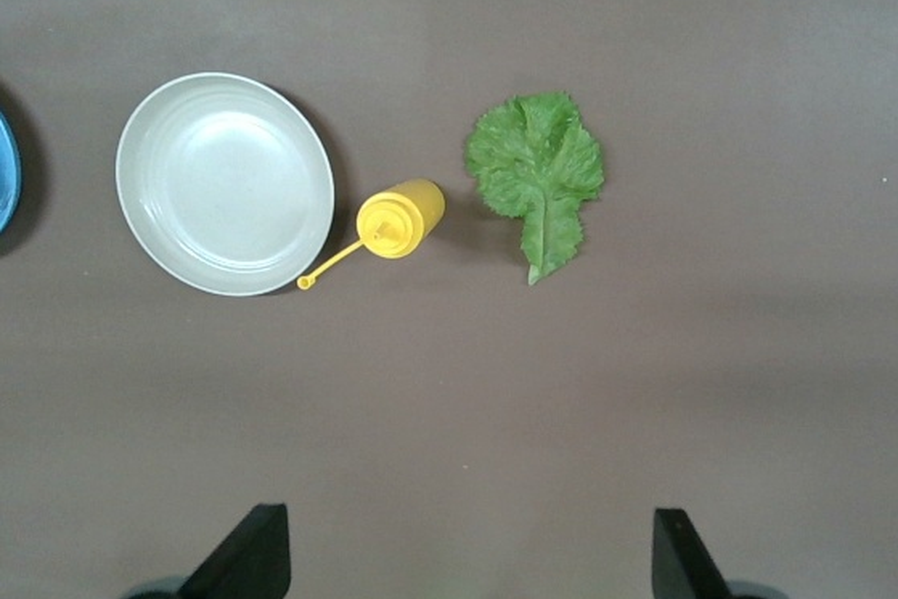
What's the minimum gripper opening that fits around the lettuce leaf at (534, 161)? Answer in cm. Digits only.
10.6

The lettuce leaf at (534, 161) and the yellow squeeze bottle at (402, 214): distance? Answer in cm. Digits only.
16.5

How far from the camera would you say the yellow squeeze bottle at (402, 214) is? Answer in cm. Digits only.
42.8

